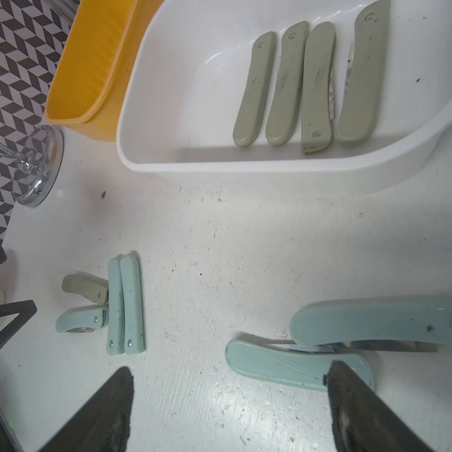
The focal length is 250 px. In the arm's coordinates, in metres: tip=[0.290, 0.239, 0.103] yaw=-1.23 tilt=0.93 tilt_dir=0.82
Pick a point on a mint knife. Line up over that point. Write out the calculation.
Mint knife: pixel (284, 364)
Spot straight below the gripper: (289, 357)
Error right in the image ~ -0.003 m
Error up in the image ~ -0.004 m
Image right, in the arm's axes = (cos(yaw), sin(yaw)) = (cos(-1.23), sin(-1.23)) = (0.334, -0.942)
Image up, in the arm's axes = (-sin(yaw), cos(yaw)) = (0.942, 0.334)
Move = error right * image right + error up * image up = -0.003 * (0.334, -0.942) + (-0.004) * (0.942, 0.334) = (-0.005, 0.001) m
Target = tip + move = (0.290, 0.239) + (-0.005, 0.001) = (0.285, 0.240) m
Length of the move = sqrt((-0.005)**2 + 0.001**2) = 0.005 m
Lined up before the move (within 0.02 m)? 0.005 < 0.02, so yes
